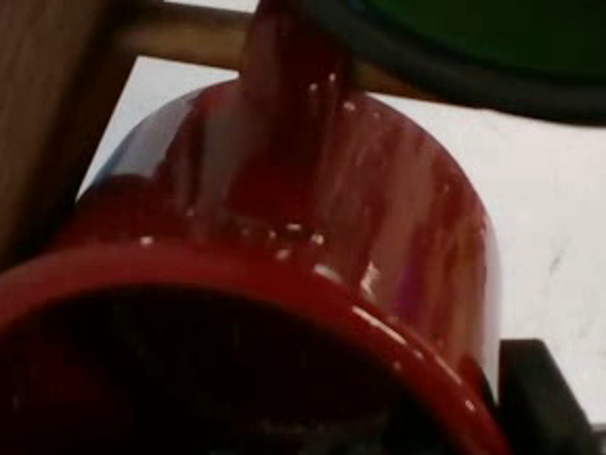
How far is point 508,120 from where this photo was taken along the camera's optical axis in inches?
19.75

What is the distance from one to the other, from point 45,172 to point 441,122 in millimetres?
302

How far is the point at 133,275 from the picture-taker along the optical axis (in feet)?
0.51

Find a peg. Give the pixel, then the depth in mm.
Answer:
(185, 32), 181 mm

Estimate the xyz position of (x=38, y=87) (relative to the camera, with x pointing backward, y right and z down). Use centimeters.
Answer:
(-18.8, -4.0, -2.1)

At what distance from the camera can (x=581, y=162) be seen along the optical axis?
49.7 centimetres

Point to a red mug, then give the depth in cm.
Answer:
(206, 388), 24.1 cm

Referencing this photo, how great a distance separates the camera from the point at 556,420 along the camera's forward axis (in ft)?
0.51

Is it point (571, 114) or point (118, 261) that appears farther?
point (118, 261)

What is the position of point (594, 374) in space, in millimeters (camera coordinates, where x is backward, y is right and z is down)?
(-409, 92, 46)

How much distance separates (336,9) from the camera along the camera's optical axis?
0.13 m

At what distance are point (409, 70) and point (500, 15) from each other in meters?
0.01

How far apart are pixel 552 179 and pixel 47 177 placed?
1.023 ft

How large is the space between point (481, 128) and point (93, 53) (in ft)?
1.06

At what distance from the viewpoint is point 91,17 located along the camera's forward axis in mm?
179

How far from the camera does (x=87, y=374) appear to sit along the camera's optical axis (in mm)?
226

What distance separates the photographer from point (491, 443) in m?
0.16
